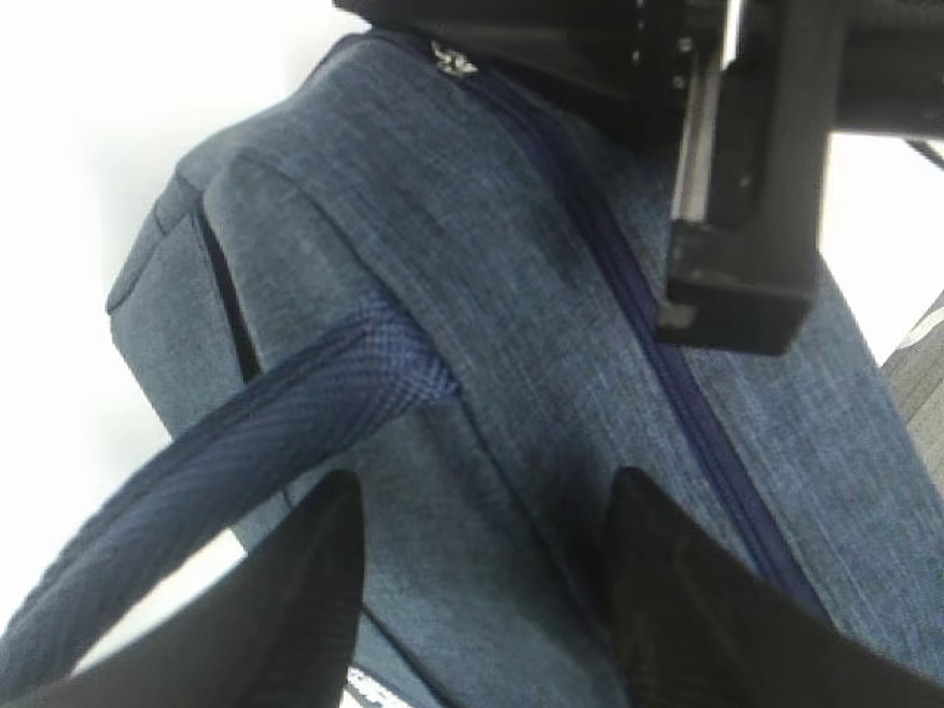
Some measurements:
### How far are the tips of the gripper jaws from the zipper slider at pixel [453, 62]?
roughly 8 centimeters

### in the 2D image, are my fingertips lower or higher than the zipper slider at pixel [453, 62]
lower

